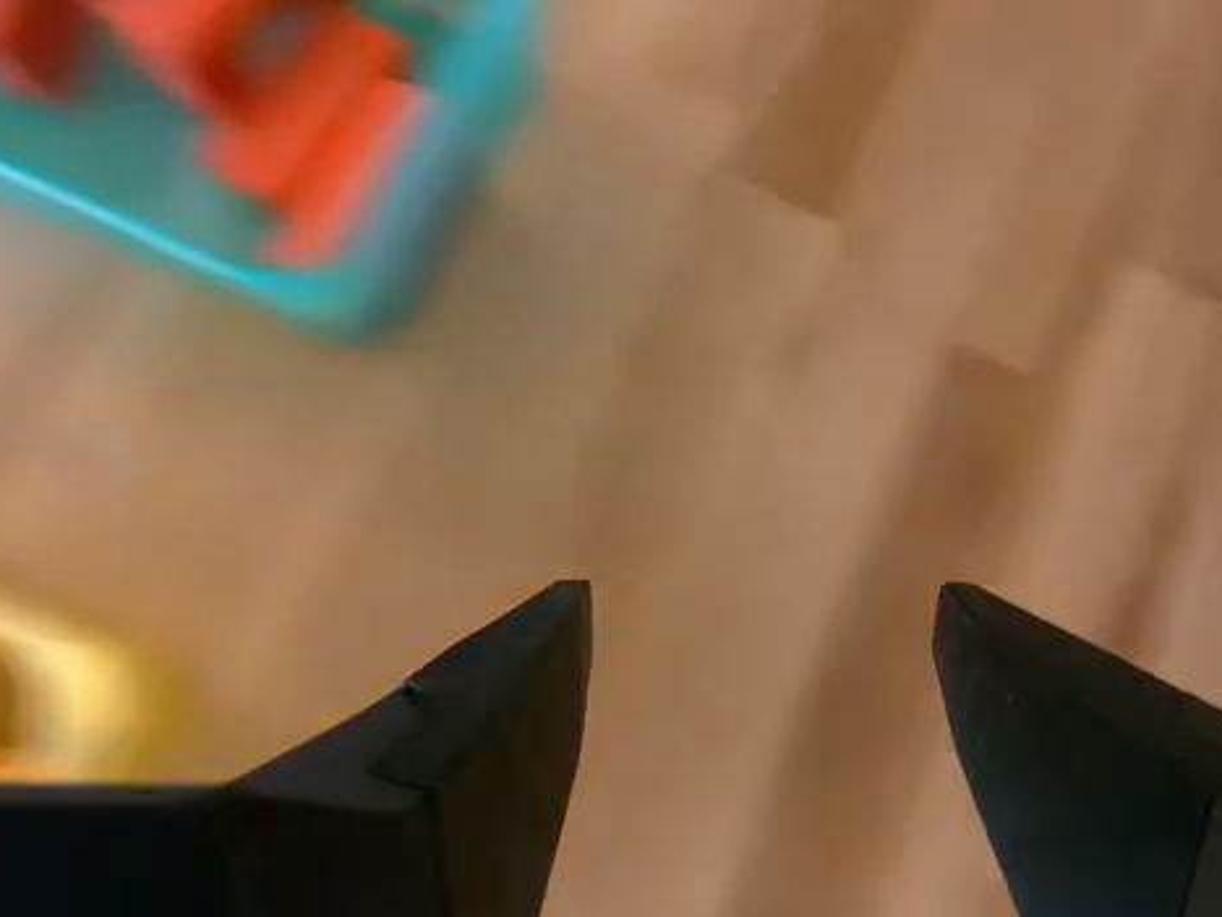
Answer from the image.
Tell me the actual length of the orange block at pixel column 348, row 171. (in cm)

Estimated 6.2 centimetres.

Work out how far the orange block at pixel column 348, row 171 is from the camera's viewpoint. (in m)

Approximately 0.231 metres.

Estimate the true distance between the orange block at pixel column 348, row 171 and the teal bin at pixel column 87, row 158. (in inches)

Looks like 3.2 inches.

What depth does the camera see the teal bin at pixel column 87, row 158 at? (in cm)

Roughly 24.1 centimetres.

